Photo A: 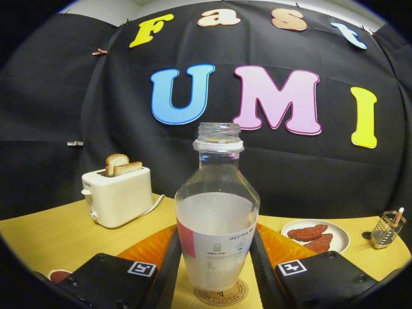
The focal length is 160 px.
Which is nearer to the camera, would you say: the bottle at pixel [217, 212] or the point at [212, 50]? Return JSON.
{"value": "bottle at pixel [217, 212]"}

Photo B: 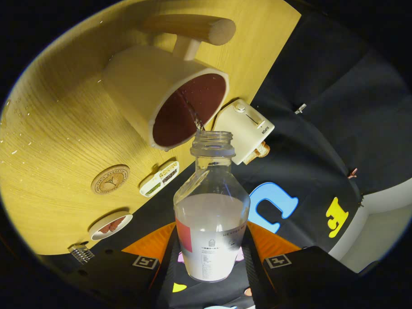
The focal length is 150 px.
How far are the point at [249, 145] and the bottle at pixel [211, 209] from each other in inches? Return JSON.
{"value_in": 14.5}

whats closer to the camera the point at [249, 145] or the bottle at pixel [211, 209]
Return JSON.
{"value": "bottle at pixel [211, 209]"}

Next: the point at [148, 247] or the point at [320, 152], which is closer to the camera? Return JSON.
{"value": "point at [148, 247]"}

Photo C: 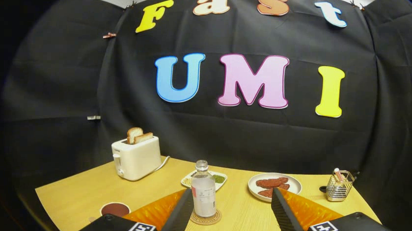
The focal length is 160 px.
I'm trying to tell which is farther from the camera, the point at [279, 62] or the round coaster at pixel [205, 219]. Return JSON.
{"value": "point at [279, 62]"}

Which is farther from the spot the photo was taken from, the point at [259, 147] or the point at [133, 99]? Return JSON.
{"value": "point at [133, 99]"}

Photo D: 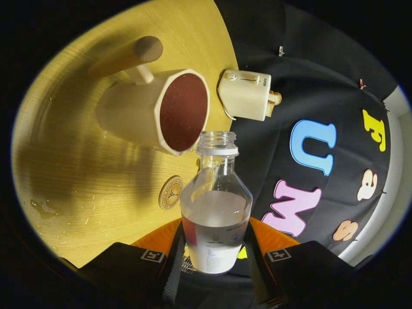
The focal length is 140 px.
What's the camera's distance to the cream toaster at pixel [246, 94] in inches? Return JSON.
{"value_in": 14.4}

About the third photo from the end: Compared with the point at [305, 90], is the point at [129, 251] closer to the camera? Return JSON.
{"value": true}

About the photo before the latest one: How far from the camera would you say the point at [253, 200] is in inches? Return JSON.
{"value_in": 16.4}

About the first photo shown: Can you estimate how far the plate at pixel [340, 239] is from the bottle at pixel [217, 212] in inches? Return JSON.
{"value_in": 17.3}

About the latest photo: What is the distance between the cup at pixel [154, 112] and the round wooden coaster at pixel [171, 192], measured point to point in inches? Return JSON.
{"value_in": 10.4}

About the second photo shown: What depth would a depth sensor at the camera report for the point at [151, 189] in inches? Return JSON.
{"value_in": 16.1}

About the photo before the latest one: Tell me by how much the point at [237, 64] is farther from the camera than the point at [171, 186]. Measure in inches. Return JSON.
{"value_in": 9.4}

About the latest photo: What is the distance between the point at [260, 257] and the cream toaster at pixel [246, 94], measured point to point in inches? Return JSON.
{"value_in": 16.6}

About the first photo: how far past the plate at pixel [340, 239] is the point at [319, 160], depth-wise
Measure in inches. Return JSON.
{"value_in": 9.6}

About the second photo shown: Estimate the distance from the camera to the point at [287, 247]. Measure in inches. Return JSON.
{"value_in": 2.9}

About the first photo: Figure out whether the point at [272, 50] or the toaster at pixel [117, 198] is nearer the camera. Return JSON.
{"value": "toaster at pixel [117, 198]"}

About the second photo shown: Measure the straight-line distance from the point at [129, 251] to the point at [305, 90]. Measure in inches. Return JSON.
{"value_in": 44.8}

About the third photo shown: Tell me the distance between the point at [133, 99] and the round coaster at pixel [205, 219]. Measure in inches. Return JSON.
{"value_in": 36.3}

